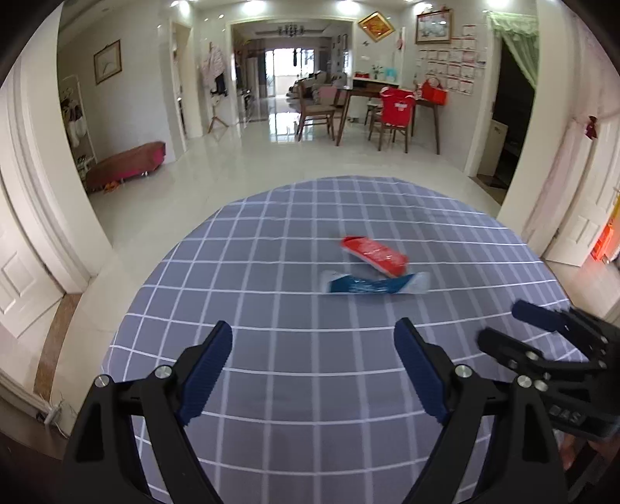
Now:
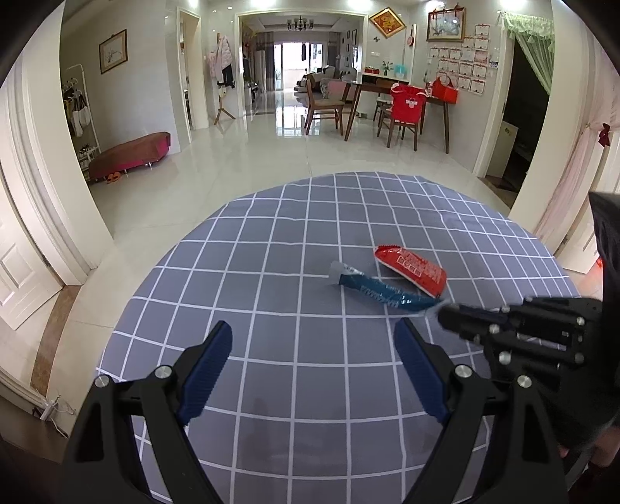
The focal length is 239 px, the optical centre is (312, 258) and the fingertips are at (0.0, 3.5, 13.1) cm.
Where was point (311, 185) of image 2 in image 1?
[293, 189]
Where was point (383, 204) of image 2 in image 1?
[357, 204]
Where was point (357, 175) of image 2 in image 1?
[335, 179]
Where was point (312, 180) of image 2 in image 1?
[295, 185]
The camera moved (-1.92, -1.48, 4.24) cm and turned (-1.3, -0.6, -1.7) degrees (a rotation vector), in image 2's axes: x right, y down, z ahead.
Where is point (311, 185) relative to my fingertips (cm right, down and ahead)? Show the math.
Match in image 1: (293, 189)
Lens distortion: too large to triangulate
Depth ~ 30.4 cm
Right of the camera ~ -0.1 cm
Down from the camera ~ -9.6 cm
Offset = (right, down, depth) - fingertips = (-0.1, -9.6, 30.4) - (0.0, 3.5, 13.1) = (-0.1, -13.1, 17.3) cm
Is that point where the fingertips would close? no
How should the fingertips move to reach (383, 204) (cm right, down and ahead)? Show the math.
Match in image 1: (357, 204)
Lens distortion: too large to triangulate
Depth ~ 27.6 cm
Right of the camera ~ 8.7 cm
Down from the camera ~ -6.5 cm
Offset = (right, down, depth) - fingertips = (8.7, -6.5, 27.6) - (0.0, 3.5, 13.1) = (8.7, -10.0, 14.5) cm
Is that point where the fingertips would close? no
